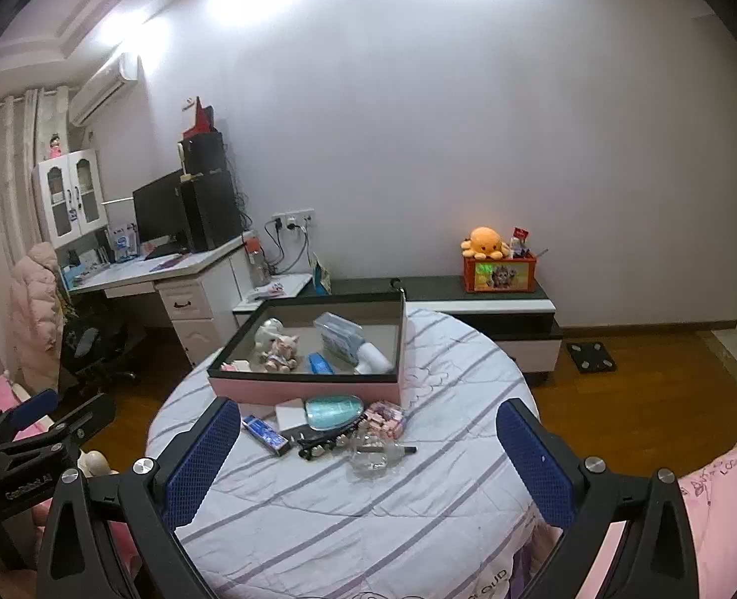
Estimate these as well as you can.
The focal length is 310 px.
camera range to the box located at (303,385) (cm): 38
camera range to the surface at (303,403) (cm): 39
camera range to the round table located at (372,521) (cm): 24
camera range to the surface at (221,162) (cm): 135
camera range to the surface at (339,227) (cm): 153
